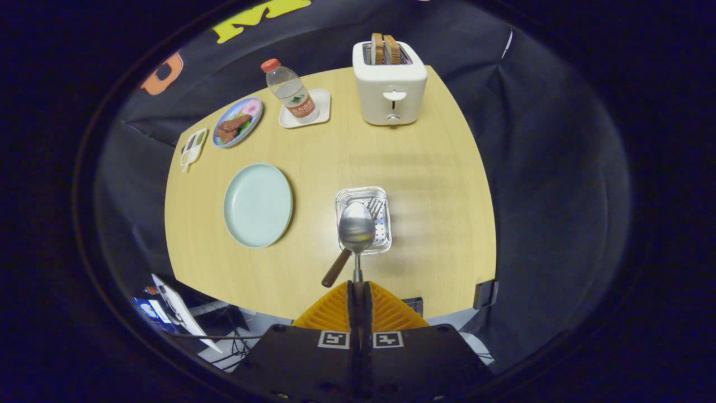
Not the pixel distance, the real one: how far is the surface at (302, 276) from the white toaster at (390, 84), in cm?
42.6
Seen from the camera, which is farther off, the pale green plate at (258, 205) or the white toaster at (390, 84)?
pale green plate
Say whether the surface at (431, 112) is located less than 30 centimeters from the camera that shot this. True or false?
False
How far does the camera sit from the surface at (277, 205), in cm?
34.4
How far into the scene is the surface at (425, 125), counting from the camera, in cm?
35.3
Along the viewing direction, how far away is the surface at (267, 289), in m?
0.323
